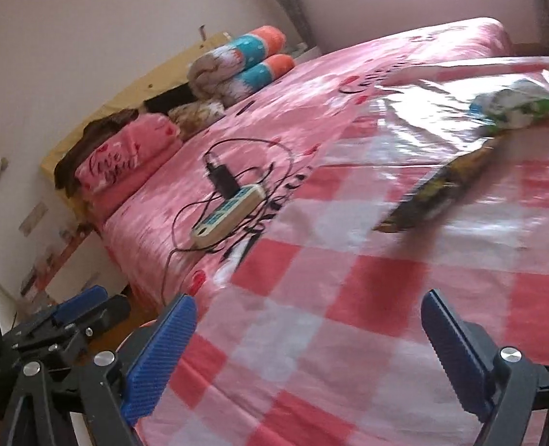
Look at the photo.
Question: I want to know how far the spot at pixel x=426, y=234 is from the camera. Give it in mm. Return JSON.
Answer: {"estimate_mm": 191}

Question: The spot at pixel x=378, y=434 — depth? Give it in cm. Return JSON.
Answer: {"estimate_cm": 11.7}

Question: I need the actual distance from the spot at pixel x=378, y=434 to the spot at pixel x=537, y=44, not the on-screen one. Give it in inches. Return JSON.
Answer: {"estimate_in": 107.7}

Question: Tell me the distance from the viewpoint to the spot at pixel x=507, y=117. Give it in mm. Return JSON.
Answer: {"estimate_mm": 190}

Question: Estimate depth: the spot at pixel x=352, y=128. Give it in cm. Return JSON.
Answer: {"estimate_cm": 37.0}

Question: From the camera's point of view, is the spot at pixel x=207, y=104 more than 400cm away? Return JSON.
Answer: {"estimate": false}

